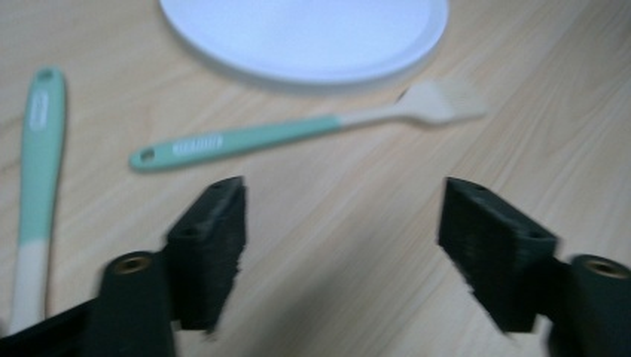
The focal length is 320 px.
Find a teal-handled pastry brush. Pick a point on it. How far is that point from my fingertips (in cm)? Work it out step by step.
Where the fingertips would meet: at (344, 196), depth: about 11.2 cm
Teal-handled pastry brush: at (298, 133), depth: about 17.3 cm
Forward = object depth - fingertip depth = 17.3 - 11.2 = 6.1 cm
Right of the fingertips: about -1.9 cm
Down from the fingertips: about -3.1 cm
Straight-line distance = sqrt(forward^2 + right^2 + down^2) = sqrt(6.1^2 + (-1.9)^2 + (-3.1)^2) = 7.1 cm
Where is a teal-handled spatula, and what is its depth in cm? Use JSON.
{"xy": [37, 171], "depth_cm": 14.7}
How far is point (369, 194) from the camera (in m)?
0.17
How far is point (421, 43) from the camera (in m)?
0.21
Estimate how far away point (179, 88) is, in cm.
18.7
